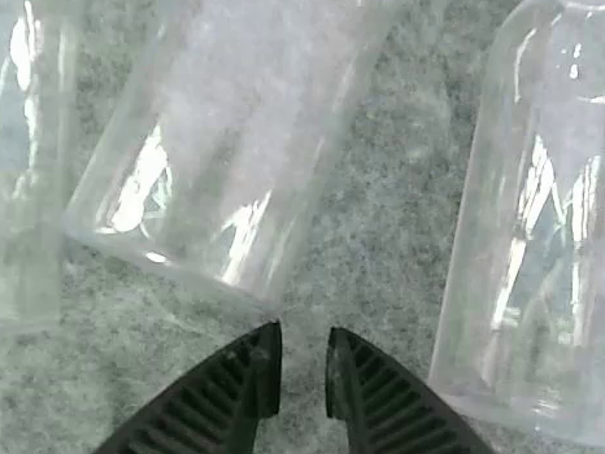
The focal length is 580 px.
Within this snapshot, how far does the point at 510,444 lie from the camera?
139 mm

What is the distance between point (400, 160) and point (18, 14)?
91 millimetres

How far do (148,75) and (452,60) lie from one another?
0.073m

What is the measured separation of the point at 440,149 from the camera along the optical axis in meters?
0.144

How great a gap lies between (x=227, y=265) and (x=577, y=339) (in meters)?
0.088

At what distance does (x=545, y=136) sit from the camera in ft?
0.481

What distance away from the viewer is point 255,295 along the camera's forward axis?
13.4 cm

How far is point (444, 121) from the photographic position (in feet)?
0.475

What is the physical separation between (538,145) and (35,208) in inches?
4.69

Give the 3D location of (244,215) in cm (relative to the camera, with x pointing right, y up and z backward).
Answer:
(-1.3, 0.3, -13.6)

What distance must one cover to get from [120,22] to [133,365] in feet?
0.252

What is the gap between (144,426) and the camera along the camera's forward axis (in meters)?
0.091

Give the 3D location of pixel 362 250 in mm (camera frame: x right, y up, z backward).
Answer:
(14, -6, -139)

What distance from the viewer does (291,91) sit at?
14.1 centimetres

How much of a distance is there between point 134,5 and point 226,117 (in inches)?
1.26

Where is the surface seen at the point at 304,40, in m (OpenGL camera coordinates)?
(0.001, 0.044, -0.142)

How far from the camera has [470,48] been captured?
0.484ft

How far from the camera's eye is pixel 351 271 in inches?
5.44
